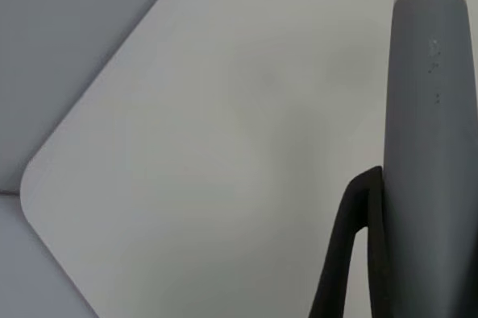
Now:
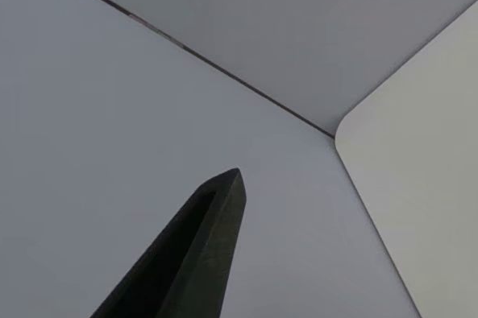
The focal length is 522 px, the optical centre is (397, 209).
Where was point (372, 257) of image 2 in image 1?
out of view
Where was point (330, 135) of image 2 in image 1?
[9, 194]
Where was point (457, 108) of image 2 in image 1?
[192, 136]
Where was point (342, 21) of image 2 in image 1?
out of view
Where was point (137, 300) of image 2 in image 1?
on the gripper
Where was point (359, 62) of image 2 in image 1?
[17, 83]
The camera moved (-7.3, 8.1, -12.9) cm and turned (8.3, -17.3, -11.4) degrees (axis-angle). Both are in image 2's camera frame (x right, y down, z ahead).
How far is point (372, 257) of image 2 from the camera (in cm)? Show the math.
In image 1: out of view, so can't triangulate
Depth by eye ≈ 44.1 cm
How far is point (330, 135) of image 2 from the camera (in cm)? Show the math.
In image 1: (9, 194)
Lens distortion: too large to triangulate
Depth by eye ≈ 54.4 cm
